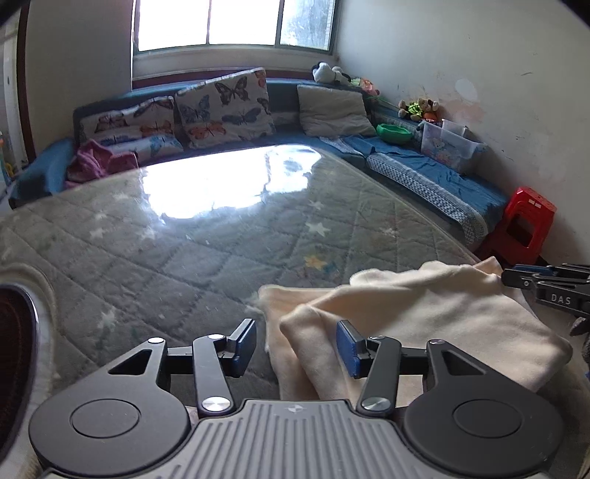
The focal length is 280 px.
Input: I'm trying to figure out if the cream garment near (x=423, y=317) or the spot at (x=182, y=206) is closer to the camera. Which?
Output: the cream garment near (x=423, y=317)
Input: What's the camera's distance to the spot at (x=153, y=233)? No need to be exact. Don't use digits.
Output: twenty-eight centimetres
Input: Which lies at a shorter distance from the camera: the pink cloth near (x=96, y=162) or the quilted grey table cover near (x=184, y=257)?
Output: the quilted grey table cover
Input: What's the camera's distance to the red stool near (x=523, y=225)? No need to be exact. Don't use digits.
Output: one hundred twenty-seven centimetres
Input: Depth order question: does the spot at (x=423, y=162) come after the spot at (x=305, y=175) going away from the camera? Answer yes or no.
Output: yes
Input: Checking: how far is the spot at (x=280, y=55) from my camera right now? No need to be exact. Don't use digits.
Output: two hundred sixteen centimetres
